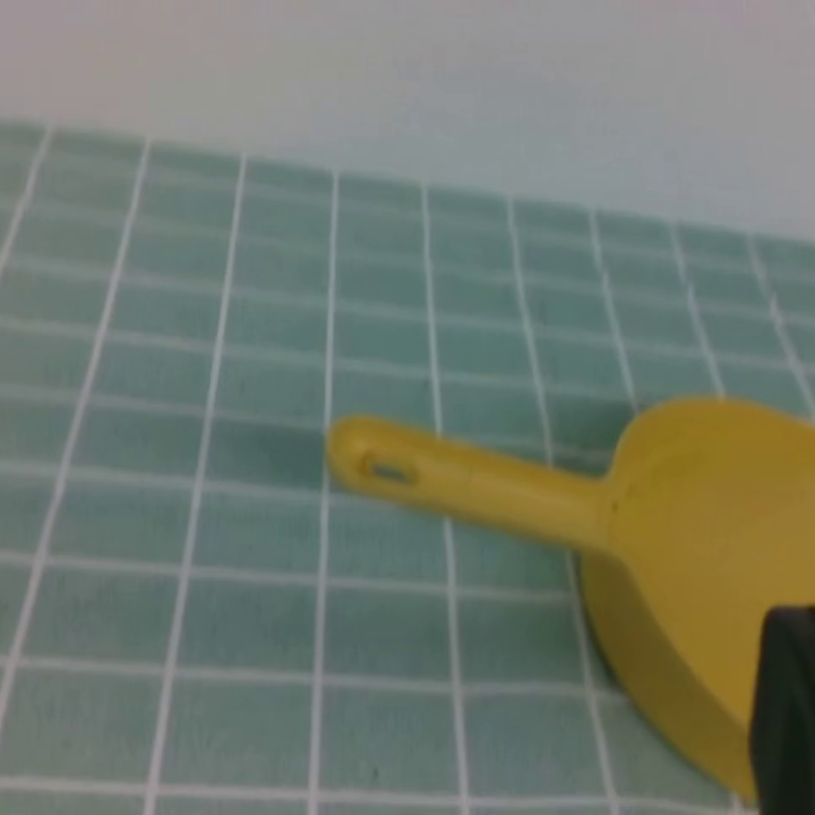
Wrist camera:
[request] Identify the direction, left or right, in which the dustpan must move to be horizontally centred in the picture. Return JSON.
[reply] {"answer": "left"}
[request] With the dustpan as the goal, is the required motion of the yellow handle to the left or to the right in the image? Return JSON.
[reply] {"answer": "right"}
[request] If the fingers spread to 1.2 centimetres, is the yellow handle narrow enough for them? Return JSON.
[reply] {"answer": false}
